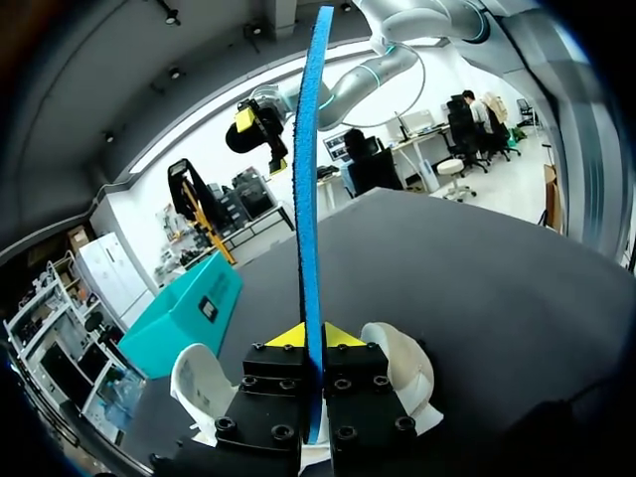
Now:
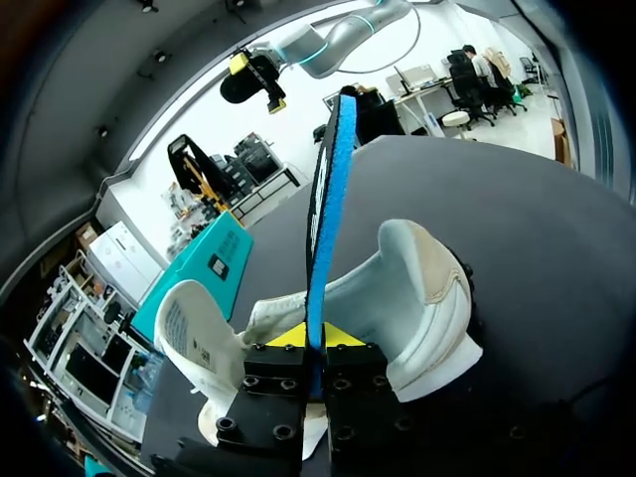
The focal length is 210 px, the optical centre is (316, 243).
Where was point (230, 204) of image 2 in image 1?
[221, 235]
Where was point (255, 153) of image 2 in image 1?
[252, 188]
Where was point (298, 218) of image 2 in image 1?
[287, 268]
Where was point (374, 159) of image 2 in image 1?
[366, 212]
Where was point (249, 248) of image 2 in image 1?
[238, 291]
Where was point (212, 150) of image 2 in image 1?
[210, 178]
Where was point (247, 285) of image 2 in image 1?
[235, 328]
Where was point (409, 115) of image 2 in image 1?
[405, 162]
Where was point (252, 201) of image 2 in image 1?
[244, 235]
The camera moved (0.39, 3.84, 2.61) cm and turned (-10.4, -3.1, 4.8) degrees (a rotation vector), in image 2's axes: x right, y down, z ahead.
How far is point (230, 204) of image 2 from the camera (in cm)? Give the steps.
Match in image 1: (221, 235)
Lens distortion: too large to triangulate
Estimated depth: about 259.0 cm
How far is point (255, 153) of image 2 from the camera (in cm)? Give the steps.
Match in image 1: (252, 188)
Lens distortion: too large to triangulate
Estimated depth: about 239.8 cm
